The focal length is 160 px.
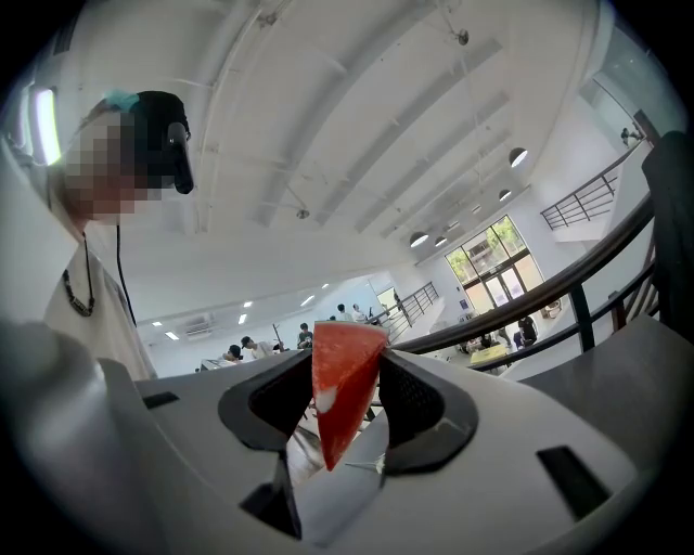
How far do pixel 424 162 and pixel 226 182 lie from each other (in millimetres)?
4201

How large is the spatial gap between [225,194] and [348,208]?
279.8cm

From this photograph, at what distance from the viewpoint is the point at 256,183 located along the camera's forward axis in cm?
220.3

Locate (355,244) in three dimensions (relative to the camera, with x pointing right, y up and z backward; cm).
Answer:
(22.8, 80.2, -475.7)

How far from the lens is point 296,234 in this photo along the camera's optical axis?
11.587ft

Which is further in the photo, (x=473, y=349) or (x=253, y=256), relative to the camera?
(x=473, y=349)

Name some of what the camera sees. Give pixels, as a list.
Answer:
- red wedge (342,407)

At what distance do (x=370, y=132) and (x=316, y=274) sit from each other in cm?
292.4

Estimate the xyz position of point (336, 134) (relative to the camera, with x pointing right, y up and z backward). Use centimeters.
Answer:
(-16.7, 214.4, -212.2)

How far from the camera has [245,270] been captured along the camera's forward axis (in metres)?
2.476

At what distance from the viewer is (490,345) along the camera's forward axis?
4286 mm

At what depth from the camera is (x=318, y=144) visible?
2155 millimetres

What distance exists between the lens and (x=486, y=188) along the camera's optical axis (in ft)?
15.073

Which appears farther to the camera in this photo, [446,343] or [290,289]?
[290,289]

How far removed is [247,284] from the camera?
2.418 m

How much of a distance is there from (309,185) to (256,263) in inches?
68.85

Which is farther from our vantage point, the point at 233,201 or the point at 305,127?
the point at 233,201

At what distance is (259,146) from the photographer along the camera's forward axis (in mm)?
1716
